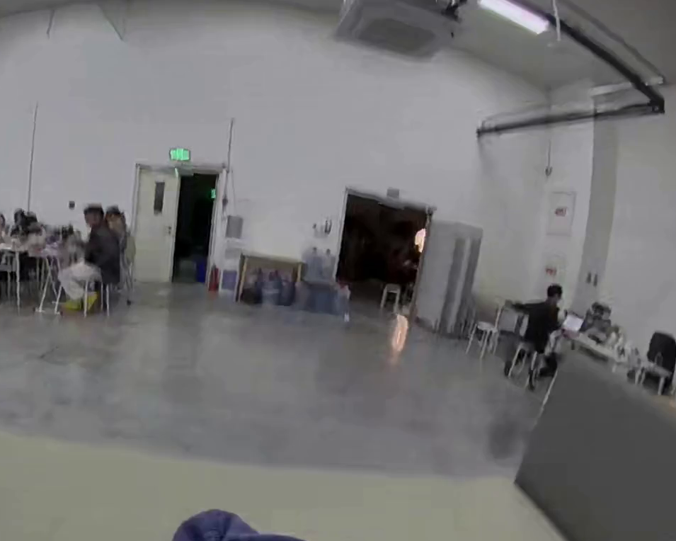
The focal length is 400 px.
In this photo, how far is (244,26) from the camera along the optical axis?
599.3 centimetres

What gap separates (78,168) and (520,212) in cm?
764.7

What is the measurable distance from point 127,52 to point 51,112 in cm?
162.9

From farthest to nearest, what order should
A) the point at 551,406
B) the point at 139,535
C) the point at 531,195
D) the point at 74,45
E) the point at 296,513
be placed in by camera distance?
the point at 531,195, the point at 74,45, the point at 551,406, the point at 296,513, the point at 139,535

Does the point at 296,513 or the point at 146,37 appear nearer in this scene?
the point at 296,513

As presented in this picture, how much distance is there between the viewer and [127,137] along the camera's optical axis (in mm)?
5755

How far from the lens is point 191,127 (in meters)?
5.99

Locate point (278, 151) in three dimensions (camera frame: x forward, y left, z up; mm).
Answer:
(6336, 845, 1902)

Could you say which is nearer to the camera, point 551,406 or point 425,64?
point 551,406

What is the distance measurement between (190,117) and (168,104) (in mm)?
432

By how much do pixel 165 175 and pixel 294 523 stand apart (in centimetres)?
622.0

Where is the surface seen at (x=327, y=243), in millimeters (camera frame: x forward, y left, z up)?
(6633, 161, 428)

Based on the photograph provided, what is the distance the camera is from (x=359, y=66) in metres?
6.45

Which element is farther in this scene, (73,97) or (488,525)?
(73,97)

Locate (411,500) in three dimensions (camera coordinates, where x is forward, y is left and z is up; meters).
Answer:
(1.006, -0.242, -0.611)

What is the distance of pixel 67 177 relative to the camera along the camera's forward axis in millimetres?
5549

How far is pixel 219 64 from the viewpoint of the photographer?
5977mm

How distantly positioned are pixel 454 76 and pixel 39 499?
309.92 inches

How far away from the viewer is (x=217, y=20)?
589.2cm

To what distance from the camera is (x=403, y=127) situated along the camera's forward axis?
22.029 ft

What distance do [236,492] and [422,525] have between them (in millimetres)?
498

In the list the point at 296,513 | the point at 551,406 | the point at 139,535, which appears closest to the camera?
the point at 139,535

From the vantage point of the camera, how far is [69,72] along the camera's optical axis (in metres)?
5.38
